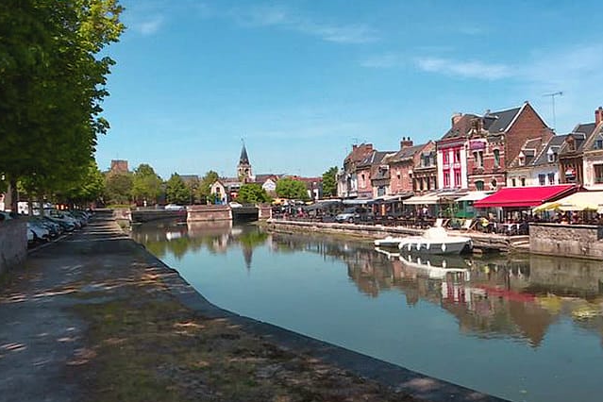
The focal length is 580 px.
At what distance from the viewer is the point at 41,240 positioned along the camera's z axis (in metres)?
31.8

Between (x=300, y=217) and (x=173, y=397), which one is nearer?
(x=173, y=397)

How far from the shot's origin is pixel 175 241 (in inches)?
2039

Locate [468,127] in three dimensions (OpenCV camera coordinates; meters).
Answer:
(13.60, -5.95, 47.39)

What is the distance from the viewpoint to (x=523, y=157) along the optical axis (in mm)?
42231

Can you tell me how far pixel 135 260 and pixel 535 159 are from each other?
30.1 meters

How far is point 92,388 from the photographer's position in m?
6.52

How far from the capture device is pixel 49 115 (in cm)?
1628

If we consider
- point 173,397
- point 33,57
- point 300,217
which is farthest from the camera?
point 300,217

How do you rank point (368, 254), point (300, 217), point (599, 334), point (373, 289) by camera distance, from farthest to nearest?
point (300, 217), point (368, 254), point (373, 289), point (599, 334)

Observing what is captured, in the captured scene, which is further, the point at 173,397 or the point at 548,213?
the point at 548,213

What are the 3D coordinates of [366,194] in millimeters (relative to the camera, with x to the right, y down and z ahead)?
(7460, -702, 66680)

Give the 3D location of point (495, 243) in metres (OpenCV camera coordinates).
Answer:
(10.27, 2.27, 30.76)

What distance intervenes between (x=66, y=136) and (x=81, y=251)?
10.2 m

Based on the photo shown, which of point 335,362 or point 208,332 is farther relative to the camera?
point 208,332

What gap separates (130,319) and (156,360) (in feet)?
10.4

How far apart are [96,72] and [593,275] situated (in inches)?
790

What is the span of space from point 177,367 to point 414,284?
16.9 m

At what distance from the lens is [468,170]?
153 feet

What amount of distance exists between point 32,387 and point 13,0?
6.67 meters

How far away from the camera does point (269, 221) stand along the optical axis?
72.1m

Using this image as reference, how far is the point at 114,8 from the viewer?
23838 mm

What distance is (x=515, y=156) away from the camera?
4342 centimetres
